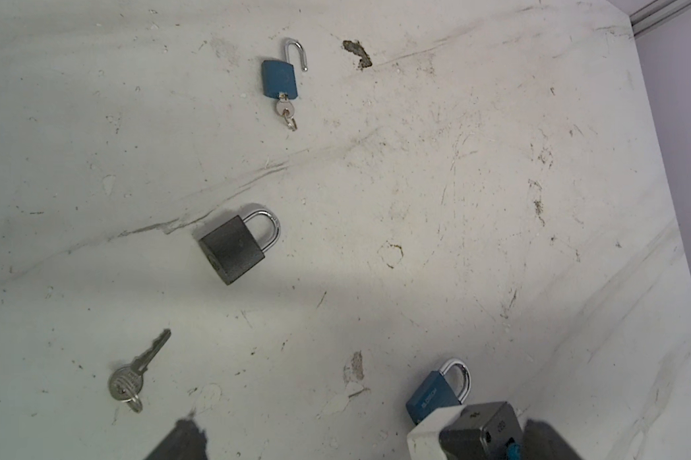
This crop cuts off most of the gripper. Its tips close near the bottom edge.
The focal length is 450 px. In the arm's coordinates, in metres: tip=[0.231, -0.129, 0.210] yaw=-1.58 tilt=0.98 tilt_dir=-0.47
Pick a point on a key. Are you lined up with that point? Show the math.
Key: pixel (127, 377)
Spot straight below the gripper: (165, 412)
Gap right in the image ≈ -0.022 m
Gap up in the image ≈ 0.017 m
Image right, in the arm's axes = (cos(yaw), sin(yaw)) = (cos(-1.58), sin(-1.58)) = (-0.009, -1.000)
Image up, in the arm's axes = (-sin(yaw), cos(yaw)) = (1.000, -0.009)
Move = gap right · image right + gap up · image up = -0.022 · (-0.009, -1.000) + 0.017 · (1.000, -0.009) = (0.017, 0.022) m
Goal = tip + move = (0.231, -0.129) + (0.017, 0.022) = (0.248, -0.107) m
Distance to move = √(0.017² + 0.022²) = 0.028 m
Lined up (within 0.02 m)? 0.028 ≥ 0.02, so no
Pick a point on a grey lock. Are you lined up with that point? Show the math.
Grey lock: pixel (233, 248)
Spot straight below the gripper: (165, 412)
Gap right in the image ≈ 0.023 m
Gap up in the image ≈ 0.086 m
Image right, in the arm's axes = (cos(yaw), sin(yaw)) = (cos(-1.58), sin(-1.58)) = (-0.009, -1.000)
Image up, in the arm's axes = (-sin(yaw), cos(yaw)) = (1.000, -0.009)
Move = gap right · image right + gap up · image up = 0.023 · (-0.009, -1.000) + 0.086 · (1.000, -0.009) = (0.086, -0.024) m
Goal = tip + move = (0.231, -0.129) + (0.086, -0.024) = (0.317, -0.153) m
Distance to move = √(0.086² + (-0.024)²) = 0.089 m
Lined up (within 0.02 m)? 0.089 ≥ 0.02, so no
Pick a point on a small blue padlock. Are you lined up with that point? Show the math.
Small blue padlock: pixel (435, 394)
Spot straight below the gripper: (165, 412)
Gap right in the image ≈ 0.183 m
Gap up in the image ≈ 0.006 m
Image right, in the arm's axes = (cos(yaw), sin(yaw)) = (cos(-1.58), sin(-1.58)) = (-0.009, -1.000)
Image up, in the arm's axes = (-sin(yaw), cos(yaw)) = (1.000, -0.009)
Move = gap right · image right + gap up · image up = 0.183 · (-0.009, -1.000) + 0.006 · (1.000, -0.009) = (0.004, -0.183) m
Goal = tip + move = (0.231, -0.129) + (0.004, -0.183) = (0.235, -0.312) m
Distance to move = √(0.004² + (-0.183)²) = 0.183 m
Lined up (within 0.02 m)? 0.183 ≥ 0.02, so no
